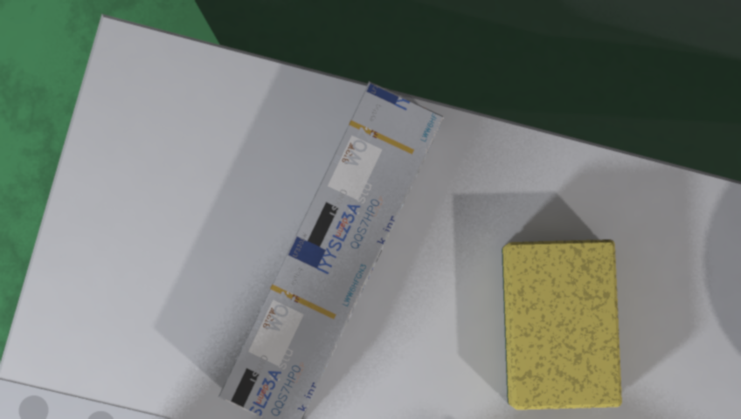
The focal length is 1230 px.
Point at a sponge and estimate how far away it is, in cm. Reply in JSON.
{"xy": [561, 324], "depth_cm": 67.9}
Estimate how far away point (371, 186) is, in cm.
67.8
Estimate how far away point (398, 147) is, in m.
0.680
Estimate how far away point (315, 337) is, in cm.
67.1
